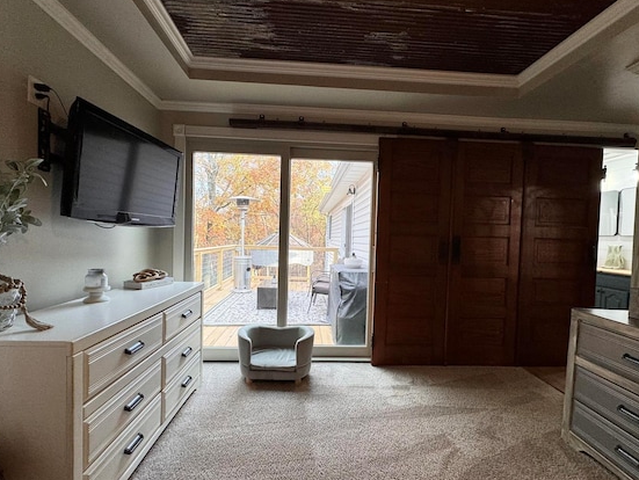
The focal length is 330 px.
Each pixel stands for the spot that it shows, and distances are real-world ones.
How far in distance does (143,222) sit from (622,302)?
4.93 metres

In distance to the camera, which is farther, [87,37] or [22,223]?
[87,37]

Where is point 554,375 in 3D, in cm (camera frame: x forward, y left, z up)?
(301, -219, -125)

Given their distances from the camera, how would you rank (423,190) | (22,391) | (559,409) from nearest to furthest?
(22,391)
(559,409)
(423,190)

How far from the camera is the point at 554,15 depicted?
191 cm

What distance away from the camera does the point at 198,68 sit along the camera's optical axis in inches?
98.2

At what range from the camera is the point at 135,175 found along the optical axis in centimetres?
214

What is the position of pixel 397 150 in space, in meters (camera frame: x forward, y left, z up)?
(3.09, -0.73, 0.85)

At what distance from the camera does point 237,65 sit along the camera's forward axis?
2.50m

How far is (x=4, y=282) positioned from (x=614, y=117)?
4.58 metres

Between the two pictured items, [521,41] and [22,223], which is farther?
[521,41]

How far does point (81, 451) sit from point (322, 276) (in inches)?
99.6

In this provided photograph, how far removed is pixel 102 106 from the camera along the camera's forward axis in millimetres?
2179

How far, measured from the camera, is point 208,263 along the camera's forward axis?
3251 millimetres

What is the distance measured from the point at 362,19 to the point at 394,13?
191 millimetres

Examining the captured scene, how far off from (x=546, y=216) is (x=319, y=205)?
2.24 metres

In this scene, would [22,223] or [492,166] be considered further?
[492,166]

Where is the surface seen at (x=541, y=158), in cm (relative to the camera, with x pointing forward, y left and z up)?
(318, -215, 79)

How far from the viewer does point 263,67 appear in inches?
98.9

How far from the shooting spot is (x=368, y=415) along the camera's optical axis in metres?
2.26

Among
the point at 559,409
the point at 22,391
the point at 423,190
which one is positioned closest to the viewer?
the point at 22,391

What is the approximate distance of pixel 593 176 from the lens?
3207mm

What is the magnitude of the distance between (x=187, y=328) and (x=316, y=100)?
2.13 metres
